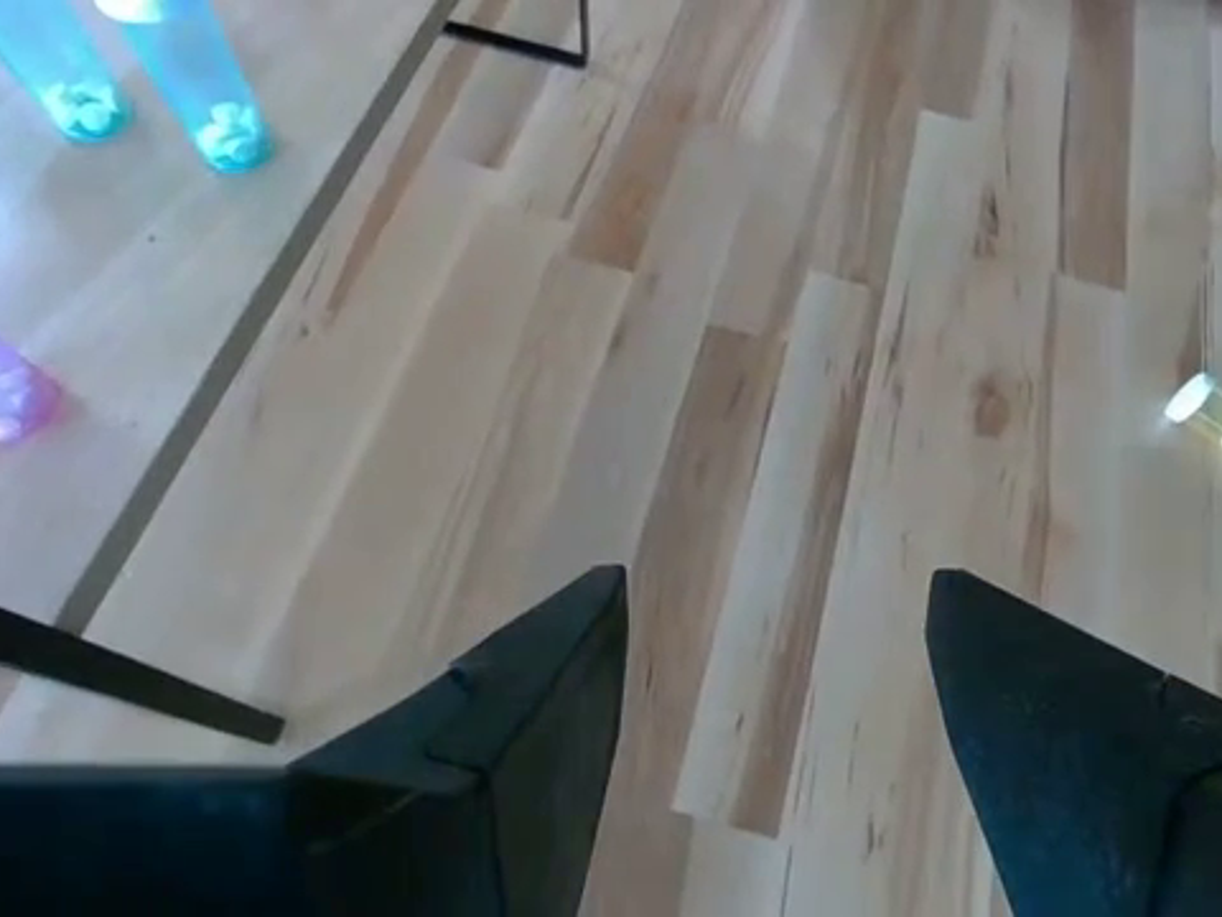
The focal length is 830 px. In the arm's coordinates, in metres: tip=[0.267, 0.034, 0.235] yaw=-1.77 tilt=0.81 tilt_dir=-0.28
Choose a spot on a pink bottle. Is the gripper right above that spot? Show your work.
Pink bottle: at (8, 396)
Where the gripper would land: (695, 786)
Offset right in the picture: about -0.187 m
Offset up in the picture: about 0.079 m
Picture right, in the arm's axes = (cos(yaw), sin(yaw)) = (cos(-1.77), sin(-1.77)) = (-0.198, -0.980)
Picture up, in the arm's axes = (-sin(yaw), cos(yaw)) = (0.980, -0.198)
Move = offset right * picture right + offset up * picture up = -0.187 * (-0.198, -0.980) + 0.079 * (0.980, -0.198) = (0.114, 0.168) m
Target = tip + move = (0.267, 0.034) + (0.114, 0.168) = (0.381, 0.202) m
Distance to move = sqrt(0.114^2 + 0.168^2) = 0.203 m
Lined up (within 0.02 m)? 0.203 >= 0.02, so no
